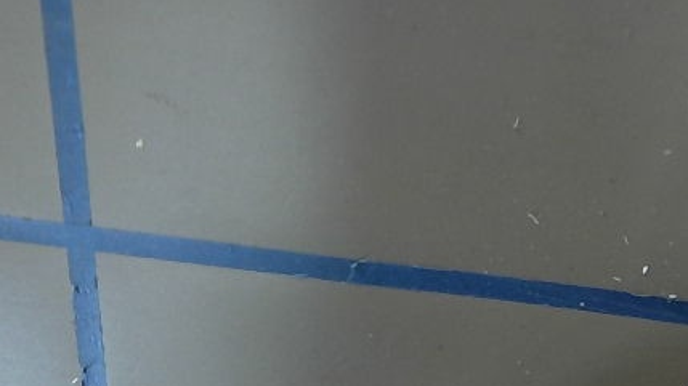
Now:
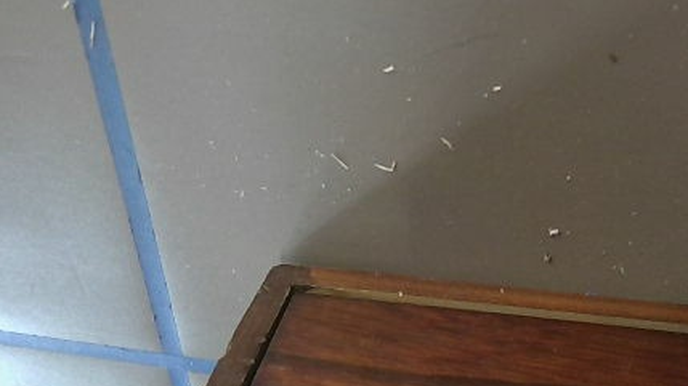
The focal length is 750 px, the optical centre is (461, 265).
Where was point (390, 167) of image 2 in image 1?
out of view
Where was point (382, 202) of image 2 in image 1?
out of view
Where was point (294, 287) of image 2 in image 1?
out of view
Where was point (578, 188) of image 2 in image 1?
out of view
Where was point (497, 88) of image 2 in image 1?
out of view
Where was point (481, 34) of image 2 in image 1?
out of view
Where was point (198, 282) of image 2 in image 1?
out of view
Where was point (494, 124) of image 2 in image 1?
out of view
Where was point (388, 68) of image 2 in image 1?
out of view
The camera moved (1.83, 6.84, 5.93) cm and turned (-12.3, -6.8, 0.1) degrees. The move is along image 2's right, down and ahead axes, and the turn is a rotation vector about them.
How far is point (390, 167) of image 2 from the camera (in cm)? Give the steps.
In image 1: out of view, so can't triangulate
Depth by eye ≈ 27.6 cm
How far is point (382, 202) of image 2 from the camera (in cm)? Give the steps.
In image 1: out of view, so can't triangulate
Depth by eye ≈ 28.7 cm
